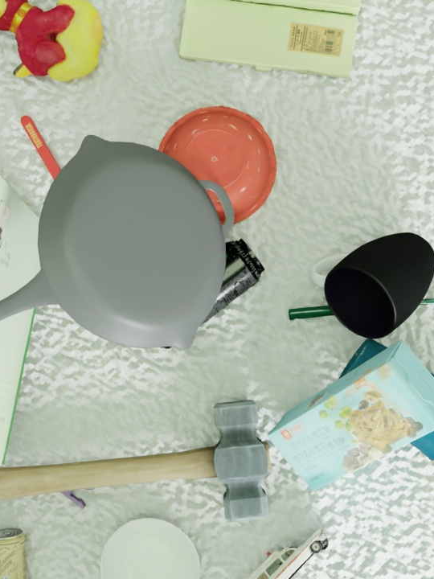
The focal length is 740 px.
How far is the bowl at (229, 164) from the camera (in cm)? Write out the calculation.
Endpoints: (179, 118), (266, 200)
Actual size: about 12.5 cm
Size in the image = sqrt((266 - 179)^2 + (200 - 118)^2) = 120 px
Distance from the camera = focal length * actual size / size in the image = 740 * 12.5 / 120 = 77.1 cm
